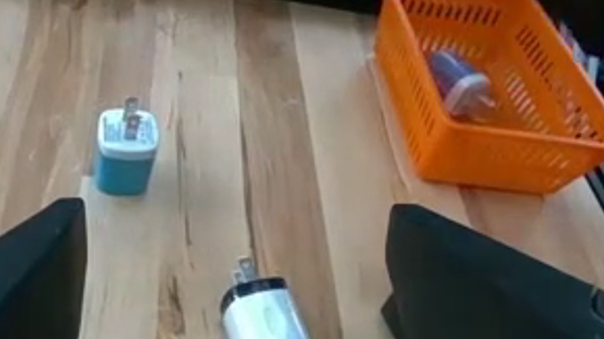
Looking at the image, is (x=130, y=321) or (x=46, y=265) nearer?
(x=46, y=265)

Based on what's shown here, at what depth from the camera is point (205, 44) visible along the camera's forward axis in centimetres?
44.8

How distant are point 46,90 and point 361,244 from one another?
0.198 meters

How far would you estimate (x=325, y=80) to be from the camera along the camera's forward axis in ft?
1.512

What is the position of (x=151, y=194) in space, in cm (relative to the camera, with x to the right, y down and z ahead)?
(-8.0, 1.3, 34.9)

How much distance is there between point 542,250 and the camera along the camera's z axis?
0.409 meters

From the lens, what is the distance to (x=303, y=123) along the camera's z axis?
1.389ft

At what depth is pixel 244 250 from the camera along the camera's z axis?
0.343 metres

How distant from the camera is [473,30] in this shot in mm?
504

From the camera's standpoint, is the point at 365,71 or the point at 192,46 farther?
the point at 365,71

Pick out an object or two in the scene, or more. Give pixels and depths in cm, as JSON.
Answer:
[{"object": "orange tray", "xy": [502, 88], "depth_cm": 50.3}]

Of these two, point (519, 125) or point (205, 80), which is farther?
point (519, 125)

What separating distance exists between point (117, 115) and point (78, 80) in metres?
0.076

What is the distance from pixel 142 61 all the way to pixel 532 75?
259mm

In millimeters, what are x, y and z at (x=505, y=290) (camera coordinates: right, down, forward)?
(22, 14, 83)

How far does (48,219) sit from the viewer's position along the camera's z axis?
0.301 feet

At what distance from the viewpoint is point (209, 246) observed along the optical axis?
338mm

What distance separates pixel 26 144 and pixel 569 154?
298 millimetres
